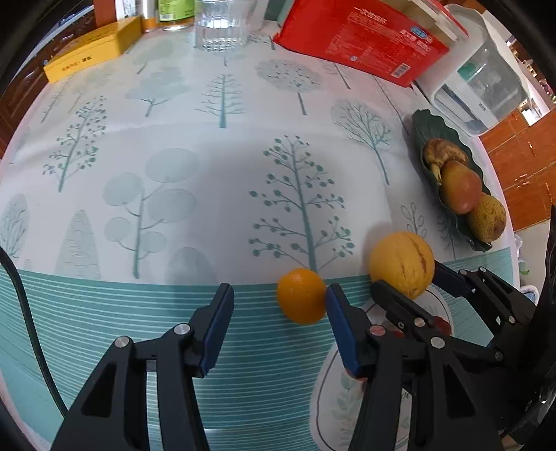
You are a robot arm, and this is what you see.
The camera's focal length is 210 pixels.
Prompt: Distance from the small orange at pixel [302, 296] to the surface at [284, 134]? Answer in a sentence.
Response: A string stretched from the surface at [284, 134] to the small orange at pixel [302, 296] would measure 13.9cm.

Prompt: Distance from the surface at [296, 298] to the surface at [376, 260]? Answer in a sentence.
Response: A string stretched from the surface at [376, 260] to the surface at [296, 298] would measure 6.8cm.

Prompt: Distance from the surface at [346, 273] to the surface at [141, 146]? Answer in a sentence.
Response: A string stretched from the surface at [141, 146] to the surface at [346, 273] would measure 19.8cm.

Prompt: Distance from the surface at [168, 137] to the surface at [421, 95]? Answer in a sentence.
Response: A string stretched from the surface at [421, 95] to the surface at [168, 137] would measure 49.1cm.

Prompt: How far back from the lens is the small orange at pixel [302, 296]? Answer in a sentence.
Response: From where the picture was taken, the small orange at pixel [302, 296] is about 11.3cm away.

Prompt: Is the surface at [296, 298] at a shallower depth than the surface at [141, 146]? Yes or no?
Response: yes

